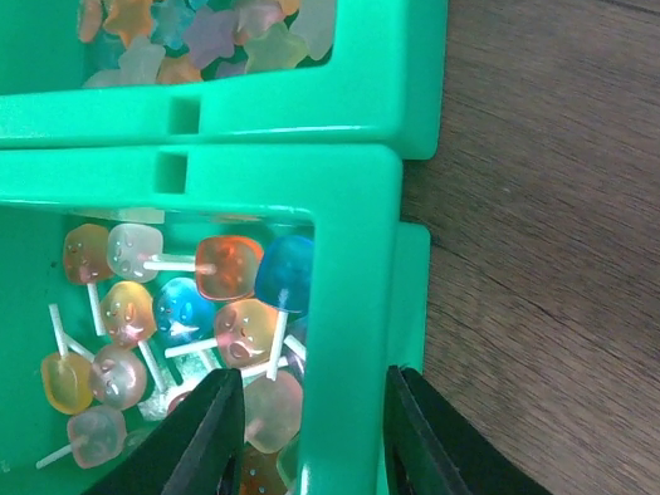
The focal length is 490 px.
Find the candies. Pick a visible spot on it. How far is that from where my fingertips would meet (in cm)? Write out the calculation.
Where the fingertips would meet: pixel (312, 396), depth ~ 9.5 cm
Candies: pixel (175, 320), depth ~ 16.4 cm
Forward = object depth - fingertip depth = 16.4 - 9.5 = 6.9 cm
Right of the fingertips ~ -4.5 cm
Down from the fingertips ~ 0.0 cm
Total distance = sqrt(forward**2 + right**2 + down**2) = sqrt(6.9**2 + (-4.5)**2 + 0.0**2) = 8.2 cm
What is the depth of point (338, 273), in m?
0.08
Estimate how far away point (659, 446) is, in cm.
11.3
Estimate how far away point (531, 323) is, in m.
0.13
